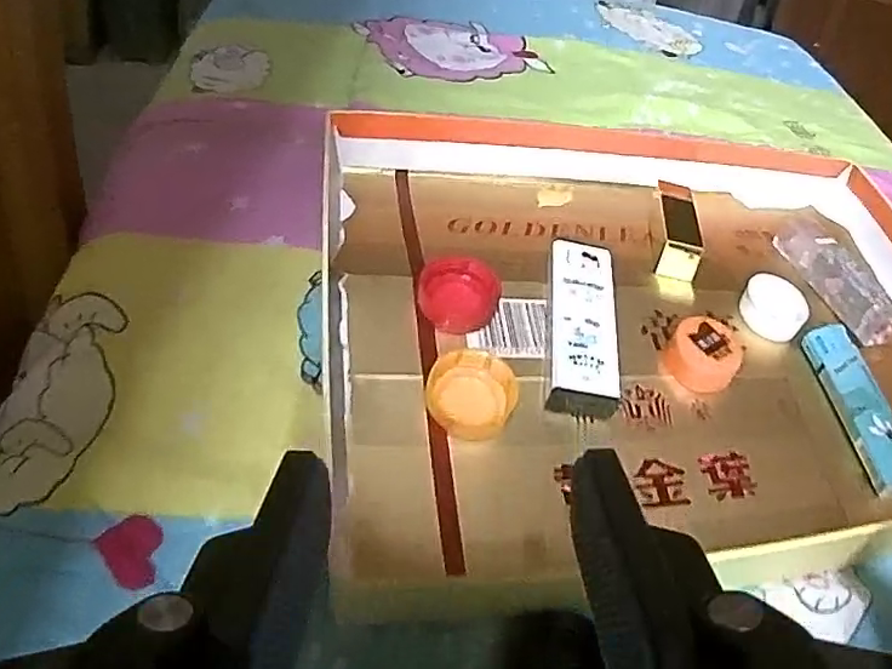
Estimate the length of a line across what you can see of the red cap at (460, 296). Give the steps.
True span ≈ 3.2 cm
Edge pixels: (416, 296), (501, 296)
Span in the image = 501 − 416 = 85 px
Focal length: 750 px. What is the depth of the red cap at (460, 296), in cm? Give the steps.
Distance from the camera = focal length × true span / span in the image = 750 × 3.2 / 85 = 28.2 cm
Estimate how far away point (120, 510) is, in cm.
20.1
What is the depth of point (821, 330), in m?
0.29
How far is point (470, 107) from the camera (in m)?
0.43
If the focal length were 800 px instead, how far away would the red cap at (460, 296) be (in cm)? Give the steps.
Distance from the camera = focal length × true span / span in the image = 800 × 3.2 / 85 = 30.1 cm
